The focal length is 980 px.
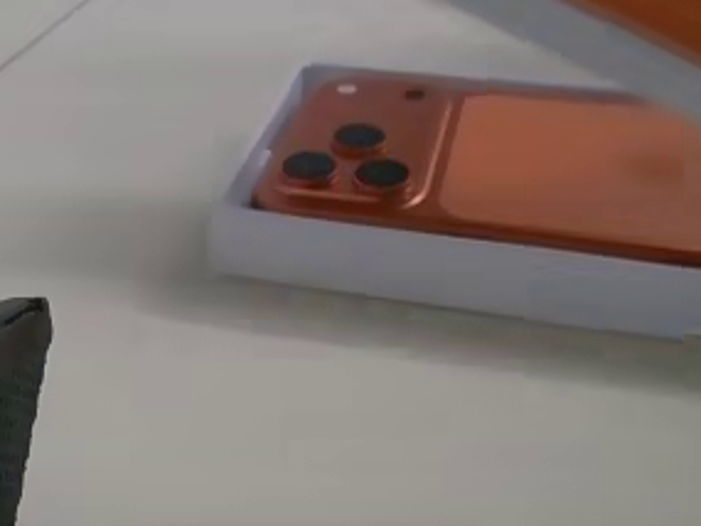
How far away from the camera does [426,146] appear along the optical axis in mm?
269

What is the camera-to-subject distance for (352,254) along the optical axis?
244 mm

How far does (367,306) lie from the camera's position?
9.63 inches

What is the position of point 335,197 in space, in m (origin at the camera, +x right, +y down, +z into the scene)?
(-0.004, -0.017, 0.248)

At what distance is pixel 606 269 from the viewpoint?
0.231m

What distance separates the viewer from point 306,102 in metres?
0.292

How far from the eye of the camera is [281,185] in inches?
9.89

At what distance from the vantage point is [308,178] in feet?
0.825

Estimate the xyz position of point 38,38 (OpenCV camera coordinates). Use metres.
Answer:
(-0.126, -0.091, 0.379)

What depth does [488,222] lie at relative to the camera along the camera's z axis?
237mm

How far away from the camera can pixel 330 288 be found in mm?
251
